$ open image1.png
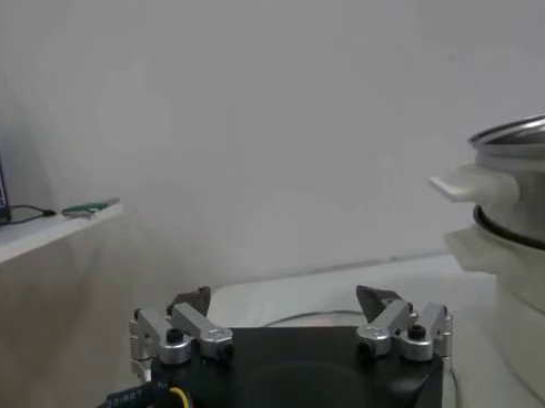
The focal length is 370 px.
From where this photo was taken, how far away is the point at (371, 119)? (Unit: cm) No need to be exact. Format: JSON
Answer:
{"value_cm": 62}
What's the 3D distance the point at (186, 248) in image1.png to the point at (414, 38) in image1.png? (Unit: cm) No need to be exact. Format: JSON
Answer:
{"value_cm": 55}
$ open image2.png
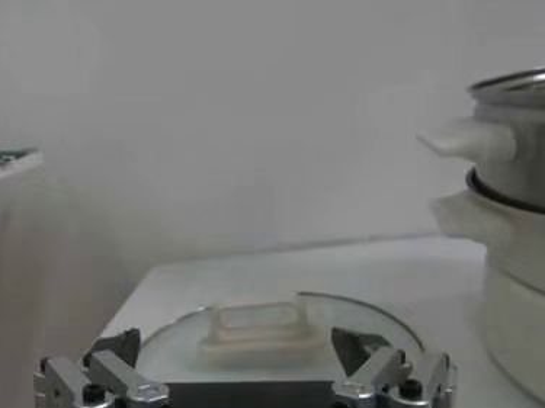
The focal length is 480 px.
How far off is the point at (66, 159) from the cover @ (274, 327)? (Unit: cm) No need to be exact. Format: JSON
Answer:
{"value_cm": 48}
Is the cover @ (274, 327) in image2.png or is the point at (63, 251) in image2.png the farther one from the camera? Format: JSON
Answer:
{"value": "point at (63, 251) in image2.png"}
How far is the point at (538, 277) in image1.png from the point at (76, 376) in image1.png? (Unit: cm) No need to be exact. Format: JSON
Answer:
{"value_cm": 94}
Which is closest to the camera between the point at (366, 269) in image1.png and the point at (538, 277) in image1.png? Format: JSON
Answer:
{"value": "point at (538, 277) in image1.png"}
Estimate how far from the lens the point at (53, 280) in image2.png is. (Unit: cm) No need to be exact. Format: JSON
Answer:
{"value_cm": 78}
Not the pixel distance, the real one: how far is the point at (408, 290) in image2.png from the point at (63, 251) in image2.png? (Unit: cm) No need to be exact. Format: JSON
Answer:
{"value_cm": 55}
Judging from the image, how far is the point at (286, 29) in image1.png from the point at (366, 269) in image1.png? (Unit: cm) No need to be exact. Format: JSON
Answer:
{"value_cm": 43}
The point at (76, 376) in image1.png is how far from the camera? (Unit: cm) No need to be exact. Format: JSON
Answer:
{"value_cm": 84}
